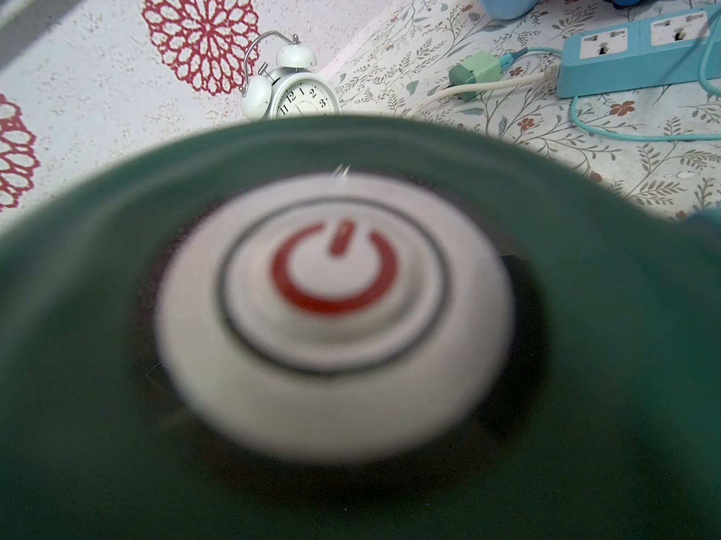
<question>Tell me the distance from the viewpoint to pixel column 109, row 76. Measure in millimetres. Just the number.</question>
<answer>391</answer>
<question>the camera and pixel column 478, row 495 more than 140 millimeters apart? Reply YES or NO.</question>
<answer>NO</answer>
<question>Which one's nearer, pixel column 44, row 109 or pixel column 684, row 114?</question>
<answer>pixel column 684, row 114</answer>
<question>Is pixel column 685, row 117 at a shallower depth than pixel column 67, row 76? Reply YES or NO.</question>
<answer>YES</answer>
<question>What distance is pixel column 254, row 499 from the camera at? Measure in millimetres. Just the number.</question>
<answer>68</answer>
